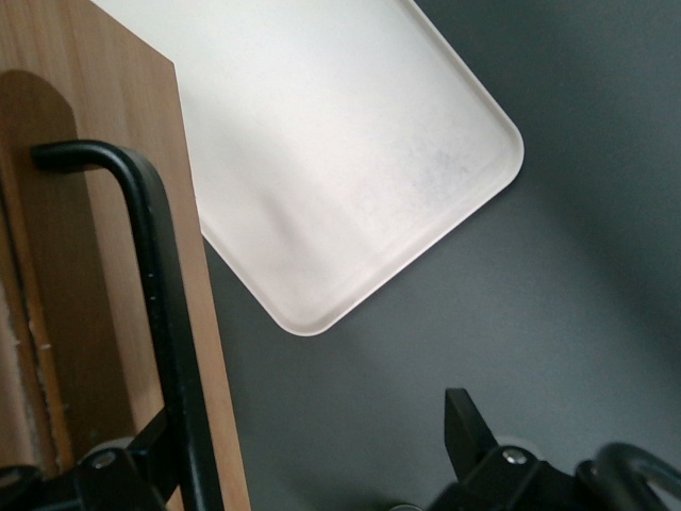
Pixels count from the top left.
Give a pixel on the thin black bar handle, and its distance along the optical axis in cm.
(161, 289), 11.3cm
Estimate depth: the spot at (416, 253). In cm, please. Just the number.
37.1
